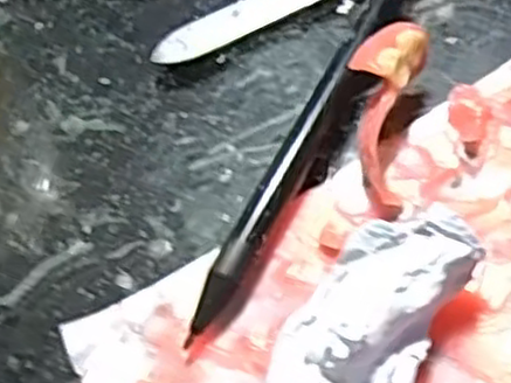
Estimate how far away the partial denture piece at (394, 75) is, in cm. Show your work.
Opposite edges: (408, 21), (375, 216)
True size ≈ 4.9 cm
Apparent size = √((408 − 375)² + (216 − 21)²) = 198 px
Focal length ≈ 830 px
Distance from the camera = focal length × true size ÷ apparent size = 830 × 4.9 ÷ 198 = 20.5 cm
